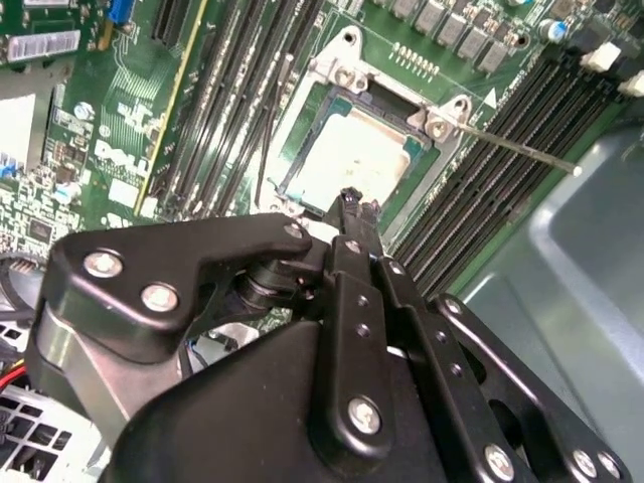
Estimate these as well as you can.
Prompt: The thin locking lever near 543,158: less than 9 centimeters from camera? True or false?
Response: false

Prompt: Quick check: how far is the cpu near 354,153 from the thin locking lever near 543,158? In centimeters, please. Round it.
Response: 8 centimeters

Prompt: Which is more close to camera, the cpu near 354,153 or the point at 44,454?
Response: the cpu near 354,153

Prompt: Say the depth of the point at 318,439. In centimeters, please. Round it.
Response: 6 centimeters

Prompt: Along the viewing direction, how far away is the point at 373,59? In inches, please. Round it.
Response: 7 inches

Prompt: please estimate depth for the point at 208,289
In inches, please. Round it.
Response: 4 inches

